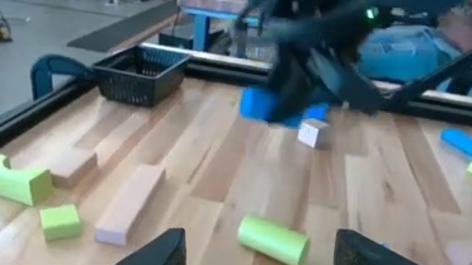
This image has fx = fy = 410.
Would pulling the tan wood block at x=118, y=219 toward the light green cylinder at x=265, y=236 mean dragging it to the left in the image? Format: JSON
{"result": "no"}

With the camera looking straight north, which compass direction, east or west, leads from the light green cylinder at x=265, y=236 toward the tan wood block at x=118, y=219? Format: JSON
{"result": "west"}

